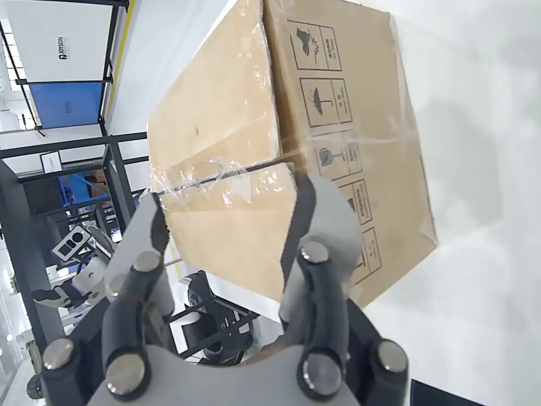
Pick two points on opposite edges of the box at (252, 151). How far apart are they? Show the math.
Actual size ≈ 35.0 cm
Edge pixels: (150, 170), (415, 123)
Apparent size = sqrt((415 - 150)^2 + (170 - 123)^2) = 269 px
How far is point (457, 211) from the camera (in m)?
0.242
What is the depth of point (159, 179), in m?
0.400
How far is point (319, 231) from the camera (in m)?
0.090
